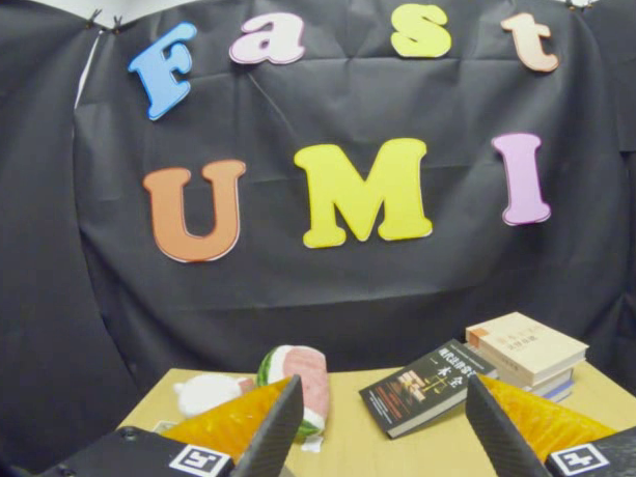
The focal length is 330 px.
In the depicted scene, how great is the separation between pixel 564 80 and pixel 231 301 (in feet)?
4.383

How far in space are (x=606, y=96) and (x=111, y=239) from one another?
1.775 meters

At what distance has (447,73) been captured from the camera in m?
0.817

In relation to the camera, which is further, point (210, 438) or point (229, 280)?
point (229, 280)

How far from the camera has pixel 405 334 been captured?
896 mm

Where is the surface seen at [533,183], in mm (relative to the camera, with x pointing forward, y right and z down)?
(820, 623, -191)

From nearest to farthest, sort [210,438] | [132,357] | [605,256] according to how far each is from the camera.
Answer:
1. [210,438]
2. [605,256]
3. [132,357]

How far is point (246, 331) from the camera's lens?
93.7cm

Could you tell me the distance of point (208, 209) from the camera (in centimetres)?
93.0

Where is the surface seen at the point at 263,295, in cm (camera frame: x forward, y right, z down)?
(92.6, -16.0, 18.0)

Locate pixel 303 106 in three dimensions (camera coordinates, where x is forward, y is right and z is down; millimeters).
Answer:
(866, -57, -418)

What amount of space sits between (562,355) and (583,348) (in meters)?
0.055

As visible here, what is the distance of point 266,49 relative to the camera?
860 mm

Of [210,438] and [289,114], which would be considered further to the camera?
[289,114]

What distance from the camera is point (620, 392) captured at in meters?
0.415

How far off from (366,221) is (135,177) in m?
0.751

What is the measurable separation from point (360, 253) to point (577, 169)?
762mm

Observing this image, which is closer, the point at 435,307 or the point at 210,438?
the point at 210,438

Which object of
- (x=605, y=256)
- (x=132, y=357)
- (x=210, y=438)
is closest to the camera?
(x=210, y=438)

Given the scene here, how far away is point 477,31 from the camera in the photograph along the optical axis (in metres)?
0.788

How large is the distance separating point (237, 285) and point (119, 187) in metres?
0.544

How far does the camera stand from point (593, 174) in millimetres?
786

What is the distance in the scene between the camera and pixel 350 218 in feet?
2.915
